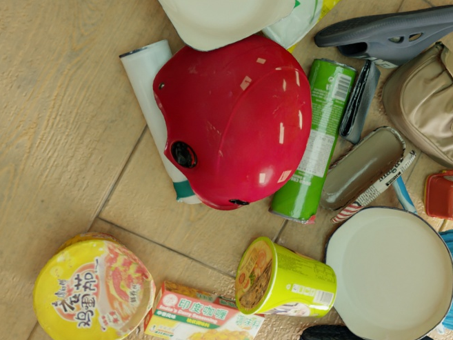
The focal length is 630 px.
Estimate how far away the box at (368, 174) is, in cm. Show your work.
Edge pixels: (322, 206), (403, 137)
Physical size across the line of sight ≈ 15.8 cm
Apparent size = sqrt((403 - 322)^2 + (206 - 137)^2) = 106 px
Depth = focal length * physical size / apparent size = 630 * 15.8 / 106 = 93.9 cm
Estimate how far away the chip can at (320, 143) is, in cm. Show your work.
Edge pixels: (336, 62), (289, 220)
Physical size across the line of sight ≈ 24.1 cm
Apparent size = sqrt((336 - 289)^2 + (220 - 62)^2) = 165 px
Depth = focal length * physical size / apparent size = 630 * 24.1 / 165 = 92.0 cm
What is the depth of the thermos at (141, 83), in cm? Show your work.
Edge pixels: (142, 46), (200, 202)
Physical size across the line of sight ≈ 22.6 cm
Apparent size = sqrt((200 - 142)^2 + (202 - 46)^2) = 166 px
Depth = focal length * physical size / apparent size = 630 * 22.6 / 166 = 85.8 cm
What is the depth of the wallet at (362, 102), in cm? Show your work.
Edge pixels: (372, 61), (346, 140)
Physical size across the line of sight ≈ 12.4 cm
Apparent size = sqrt((372 - 346)^2 + (140 - 61)^2) = 83 px
Depth = focal length * physical size / apparent size = 630 * 12.4 / 83 = 94.1 cm
